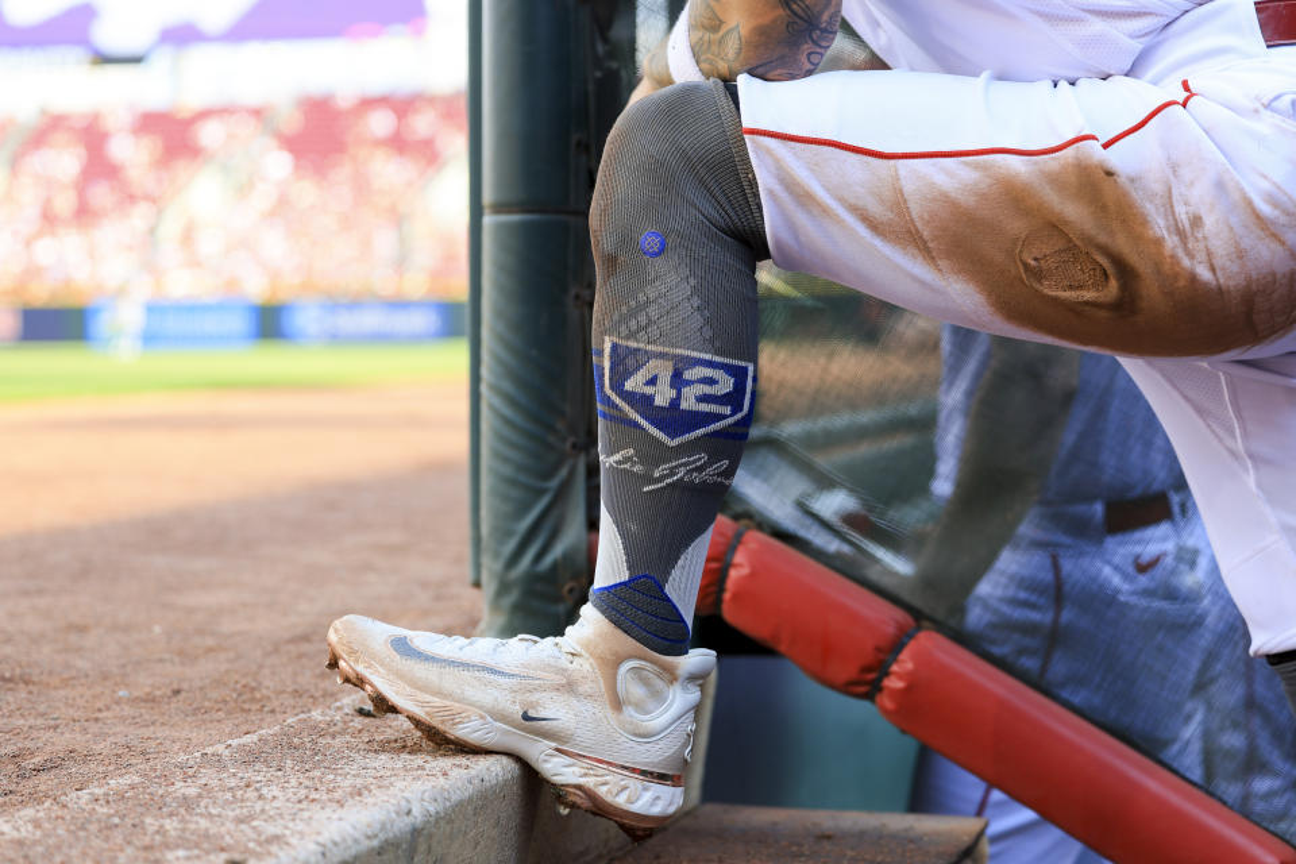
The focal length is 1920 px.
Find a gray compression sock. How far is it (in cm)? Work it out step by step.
Pixel: (671, 348)
Endpoints: (651, 648), (687, 85)
Size in the image = sqrt((687 - 651)^2 + (648 - 85)^2) = 564 px
Actual size: about 44.7 cm
Depth = focal length * actual size / size in the image = 1920 * 44.7 / 564 = 152.2 cm
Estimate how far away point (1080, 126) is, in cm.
145.5
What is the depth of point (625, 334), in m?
1.522
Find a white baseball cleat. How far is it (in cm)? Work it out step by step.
Pixel: (544, 705)
Endpoints: (328, 645), (690, 745)
Size in the image = sqrt((690 - 328)^2 + (745 - 645)^2) = 376 px
Actual size: about 30.4 cm
Depth = focal length * actual size / size in the image = 1920 * 30.4 / 376 = 155.2 cm
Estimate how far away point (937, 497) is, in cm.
206.9
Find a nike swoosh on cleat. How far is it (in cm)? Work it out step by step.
Pixel: (452, 663)
Endpoints: (388, 643), (548, 679)
Size in the image = sqrt((548 - 388)^2 + (679 - 643)^2) = 164 px
Actual size: about 13.5 cm
Depth = focal length * actual size / size in the image = 1920 * 13.5 / 164 = 158.0 cm
